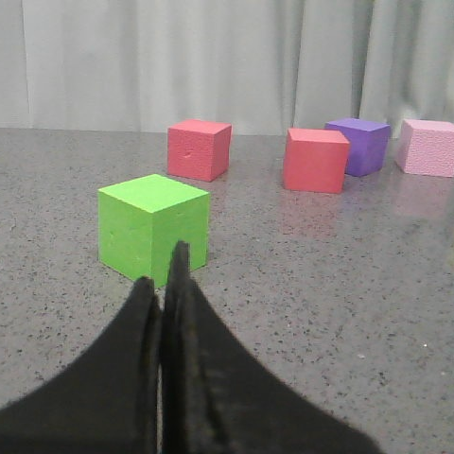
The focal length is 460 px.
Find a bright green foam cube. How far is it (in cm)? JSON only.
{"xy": [149, 212], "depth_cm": 30.9}
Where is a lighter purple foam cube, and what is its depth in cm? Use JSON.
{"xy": [369, 136], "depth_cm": 57.0}
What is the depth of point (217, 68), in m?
0.75
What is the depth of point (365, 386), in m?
0.25
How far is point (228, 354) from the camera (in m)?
0.08
